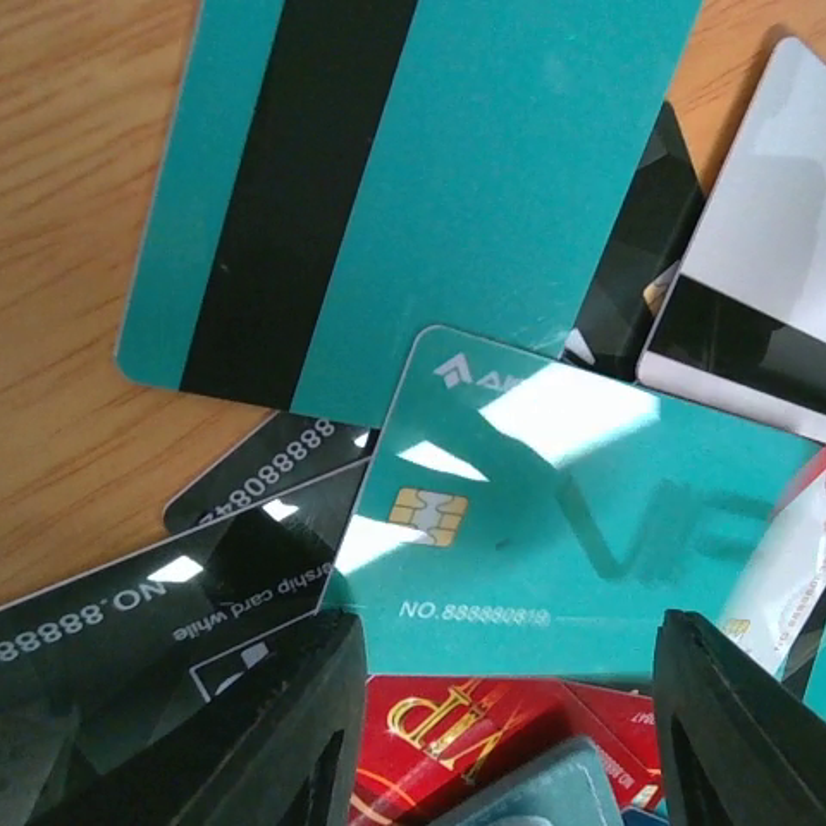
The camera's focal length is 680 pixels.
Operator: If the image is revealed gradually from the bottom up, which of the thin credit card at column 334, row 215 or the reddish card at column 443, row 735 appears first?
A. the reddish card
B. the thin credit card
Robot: A
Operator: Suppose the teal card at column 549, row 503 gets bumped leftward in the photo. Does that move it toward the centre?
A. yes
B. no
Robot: A
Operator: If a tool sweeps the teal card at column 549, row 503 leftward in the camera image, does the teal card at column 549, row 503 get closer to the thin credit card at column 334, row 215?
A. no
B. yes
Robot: B
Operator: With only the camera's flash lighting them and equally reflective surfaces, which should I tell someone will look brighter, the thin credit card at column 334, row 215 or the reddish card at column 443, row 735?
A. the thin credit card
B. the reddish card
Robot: A
